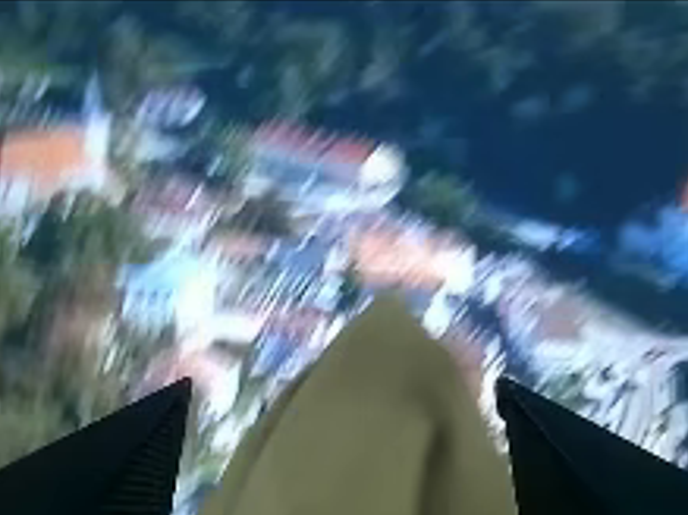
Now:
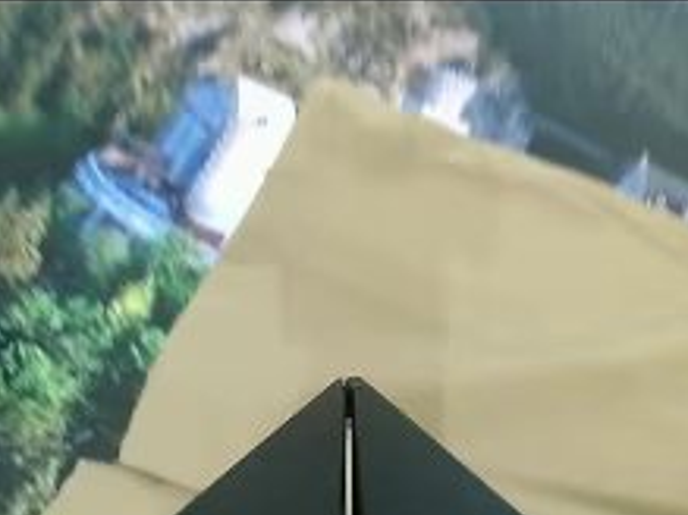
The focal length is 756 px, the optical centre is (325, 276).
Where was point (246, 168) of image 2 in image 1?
out of view
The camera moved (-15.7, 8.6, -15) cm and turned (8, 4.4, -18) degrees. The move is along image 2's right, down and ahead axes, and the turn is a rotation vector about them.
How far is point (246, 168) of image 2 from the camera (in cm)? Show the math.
In image 1: out of view, so can't triangulate
Depth by eye ≈ 42.2 cm
